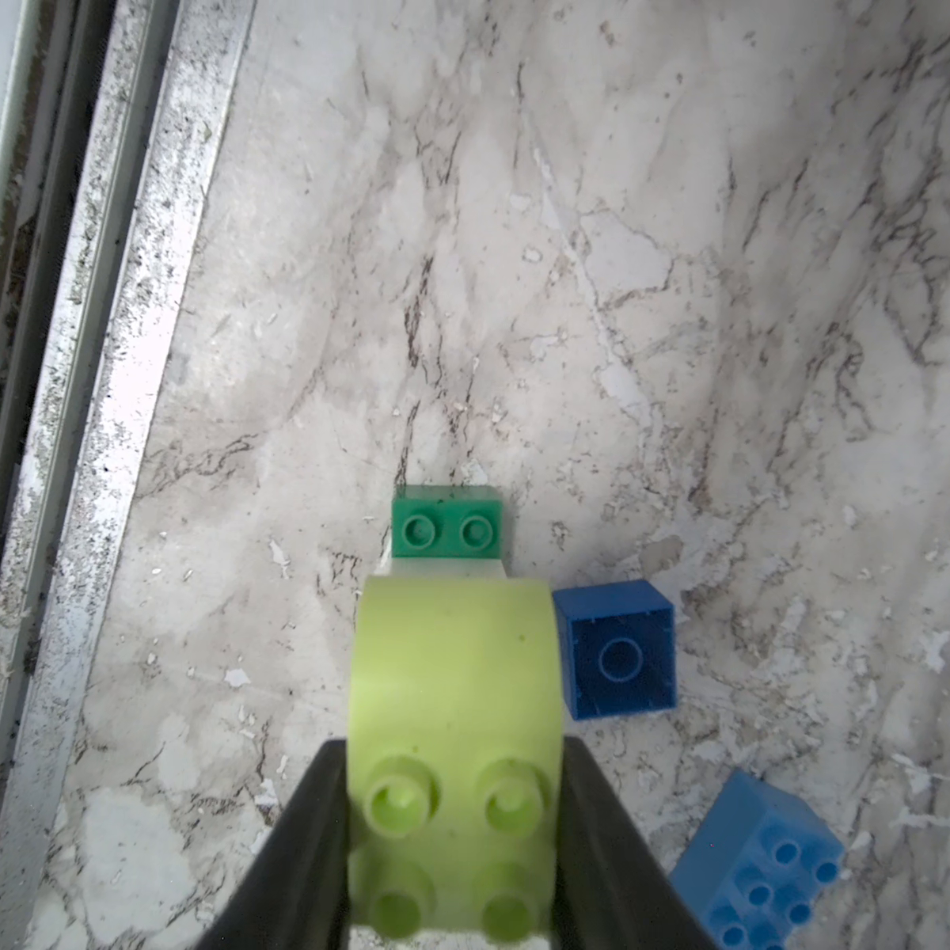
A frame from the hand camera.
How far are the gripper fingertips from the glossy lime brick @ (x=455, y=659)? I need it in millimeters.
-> 28 millimeters
